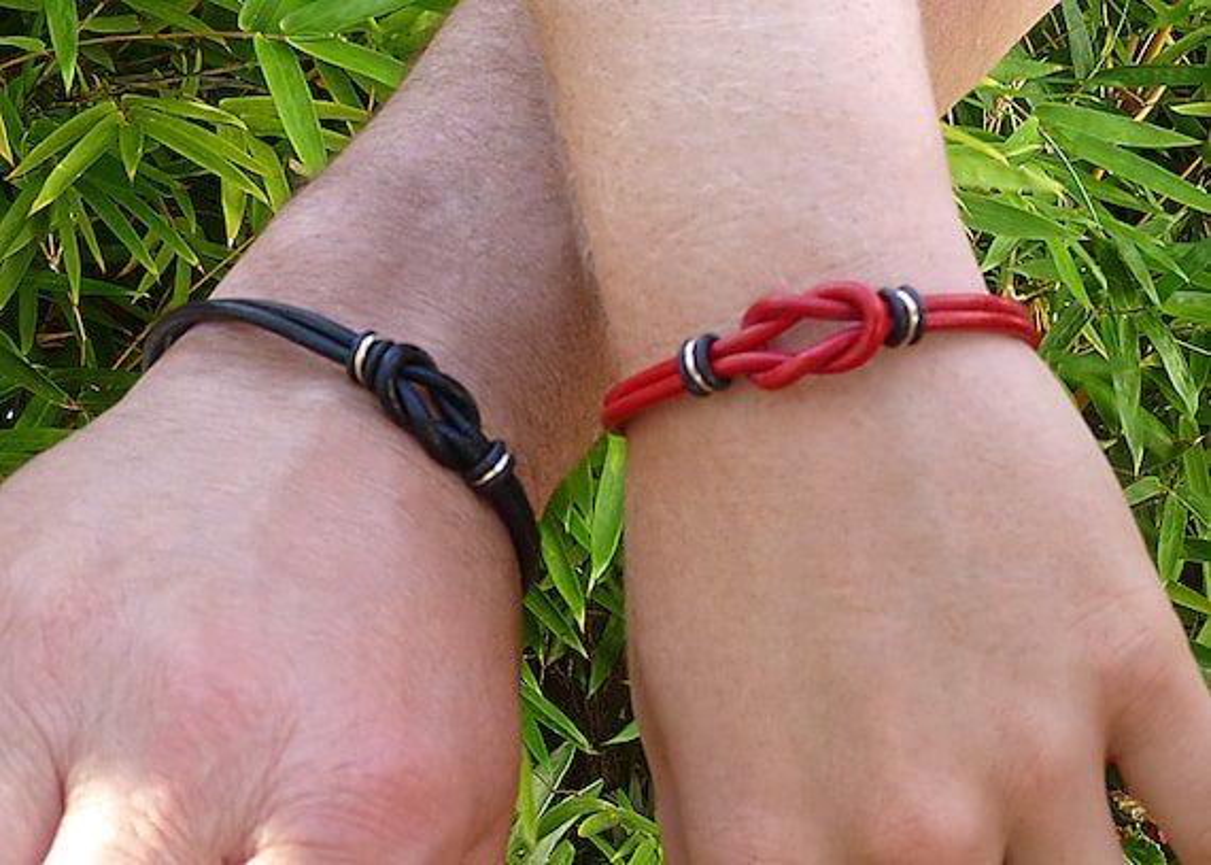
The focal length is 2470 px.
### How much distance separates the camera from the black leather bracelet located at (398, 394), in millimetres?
About 362 mm.

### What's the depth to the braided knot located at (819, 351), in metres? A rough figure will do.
About 0.32 m.

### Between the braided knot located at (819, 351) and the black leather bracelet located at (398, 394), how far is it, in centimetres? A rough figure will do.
About 7 cm.

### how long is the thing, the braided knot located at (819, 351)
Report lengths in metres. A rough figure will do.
About 0.02 m.

